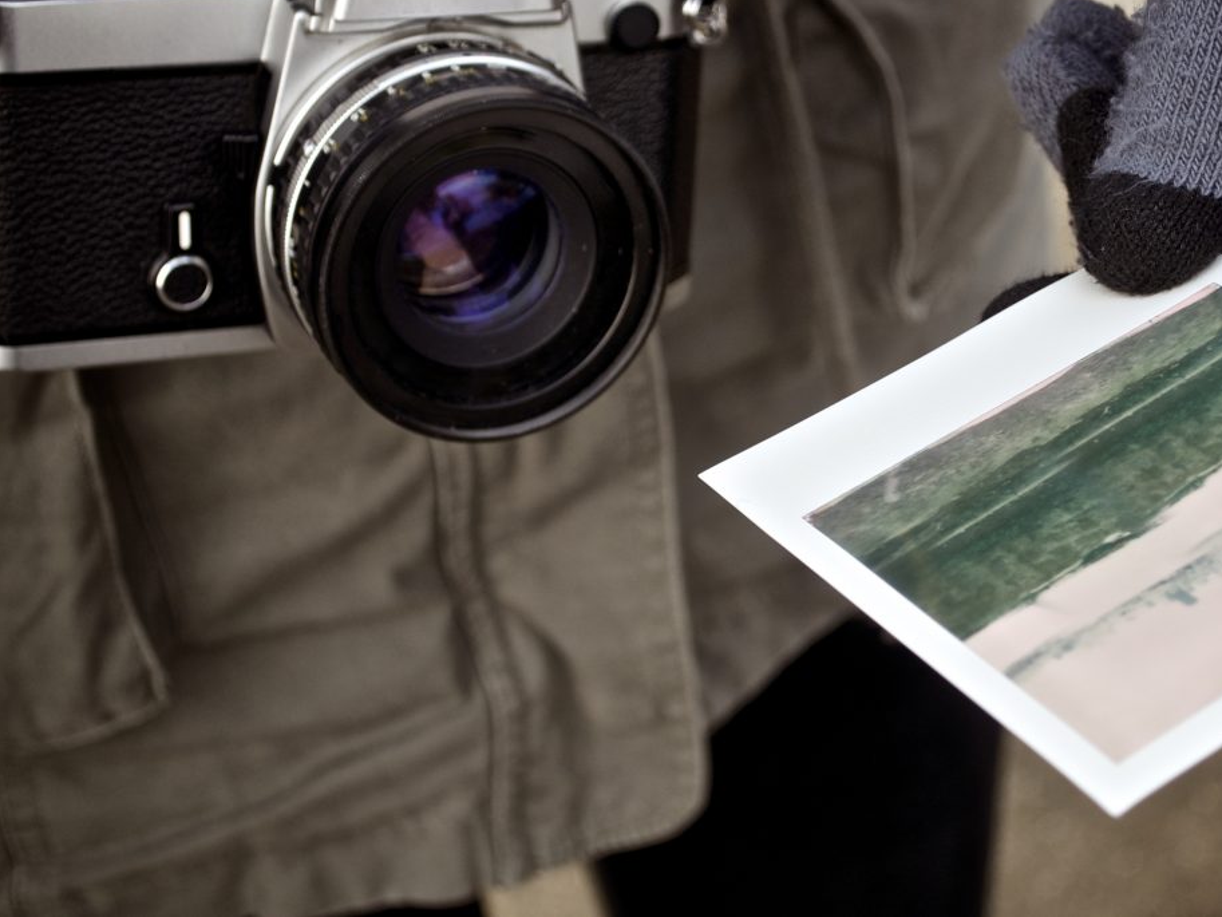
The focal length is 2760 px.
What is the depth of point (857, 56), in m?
0.47
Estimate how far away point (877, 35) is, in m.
0.47
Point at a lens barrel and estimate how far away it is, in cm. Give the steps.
Position in the image: (466, 240)
Opposite edges: (332, 90), (606, 384)
Size in the image = √((606 - 332)² + (384 - 90)²) = 402 px
Real size ≈ 5.8 cm
Distance from the camera = focal length × real size / size in the image = 2760 × 5.8 / 402 = 39.8 cm
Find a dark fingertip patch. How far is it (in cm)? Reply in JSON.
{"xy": [1150, 232], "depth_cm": 36.1}
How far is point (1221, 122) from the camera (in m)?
0.36
